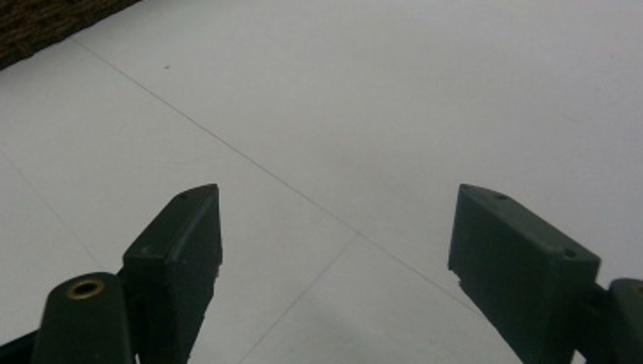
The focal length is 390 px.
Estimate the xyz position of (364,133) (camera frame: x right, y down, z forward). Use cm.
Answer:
(2.5, -2.8, 22.5)

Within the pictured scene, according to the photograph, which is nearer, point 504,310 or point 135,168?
point 504,310

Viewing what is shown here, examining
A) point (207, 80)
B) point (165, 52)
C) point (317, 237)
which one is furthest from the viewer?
point (165, 52)

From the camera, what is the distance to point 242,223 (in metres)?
0.189

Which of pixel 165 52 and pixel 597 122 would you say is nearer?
pixel 597 122

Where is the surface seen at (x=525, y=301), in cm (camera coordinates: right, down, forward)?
(3.9, 2.3, 7.5)

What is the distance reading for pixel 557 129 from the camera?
22.3 cm

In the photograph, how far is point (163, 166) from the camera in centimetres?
21.3

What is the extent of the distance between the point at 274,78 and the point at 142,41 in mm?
119

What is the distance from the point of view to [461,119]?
0.230 meters

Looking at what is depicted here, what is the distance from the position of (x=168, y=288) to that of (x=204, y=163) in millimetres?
155

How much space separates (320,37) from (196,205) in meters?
0.231

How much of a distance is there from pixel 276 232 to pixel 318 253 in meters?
0.023

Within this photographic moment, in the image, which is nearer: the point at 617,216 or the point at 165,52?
the point at 617,216

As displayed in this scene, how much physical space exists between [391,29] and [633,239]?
19.9 centimetres

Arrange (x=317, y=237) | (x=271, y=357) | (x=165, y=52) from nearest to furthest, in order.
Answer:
(x=271, y=357)
(x=317, y=237)
(x=165, y=52)

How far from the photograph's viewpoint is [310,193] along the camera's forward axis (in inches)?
7.83

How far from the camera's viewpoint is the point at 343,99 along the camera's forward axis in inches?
9.58

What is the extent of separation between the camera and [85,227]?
189 millimetres

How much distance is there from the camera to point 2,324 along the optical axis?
0.520 ft

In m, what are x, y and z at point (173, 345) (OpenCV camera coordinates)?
(-0.028, 0.031, 0.070)

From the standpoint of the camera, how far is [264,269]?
0.173 meters

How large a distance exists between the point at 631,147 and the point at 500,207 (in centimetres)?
18.0
